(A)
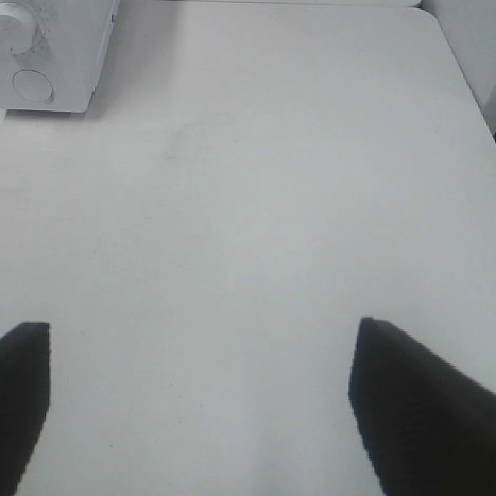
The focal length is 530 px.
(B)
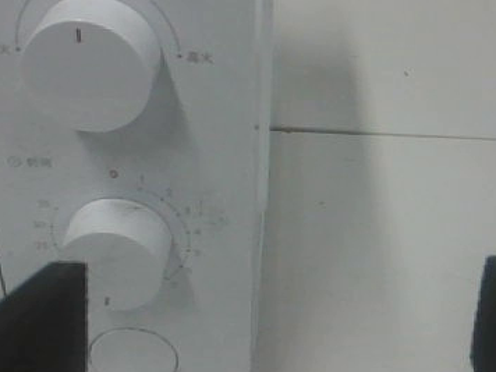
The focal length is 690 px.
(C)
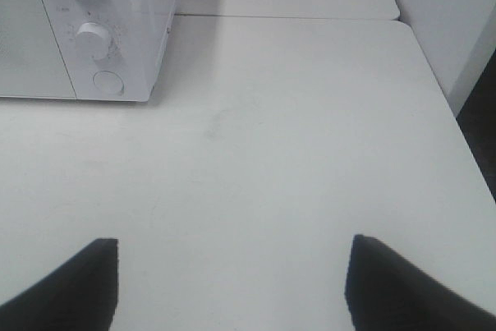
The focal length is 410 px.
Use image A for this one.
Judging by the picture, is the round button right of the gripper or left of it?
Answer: left
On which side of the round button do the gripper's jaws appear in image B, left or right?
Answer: right
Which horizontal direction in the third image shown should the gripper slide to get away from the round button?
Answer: right
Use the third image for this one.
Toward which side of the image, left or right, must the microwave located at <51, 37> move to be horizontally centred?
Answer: right
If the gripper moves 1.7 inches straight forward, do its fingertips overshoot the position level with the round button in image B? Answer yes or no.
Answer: no
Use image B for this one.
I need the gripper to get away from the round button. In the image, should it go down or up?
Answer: down
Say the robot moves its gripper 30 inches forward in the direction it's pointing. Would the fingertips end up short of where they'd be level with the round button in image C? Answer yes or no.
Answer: no
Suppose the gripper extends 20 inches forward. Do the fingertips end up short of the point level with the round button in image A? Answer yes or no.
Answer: no
